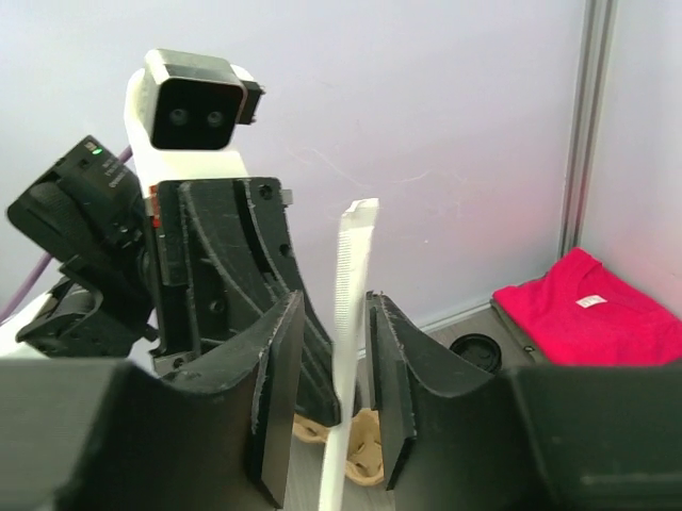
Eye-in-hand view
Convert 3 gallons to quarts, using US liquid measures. Three US gallons equal 12 quarts.
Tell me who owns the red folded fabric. I can't tell from the photo who owns the red folded fabric.
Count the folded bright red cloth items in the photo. Just one
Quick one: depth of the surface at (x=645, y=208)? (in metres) Somewhere near 0.67 m.
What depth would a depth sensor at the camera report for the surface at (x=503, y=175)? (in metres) Roughly 0.74 m.
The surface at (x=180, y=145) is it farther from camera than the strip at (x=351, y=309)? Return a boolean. True
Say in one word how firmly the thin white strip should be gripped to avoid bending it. Gently
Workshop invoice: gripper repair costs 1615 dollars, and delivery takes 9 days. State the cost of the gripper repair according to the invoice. The gripper repair costs 1615 dollars.
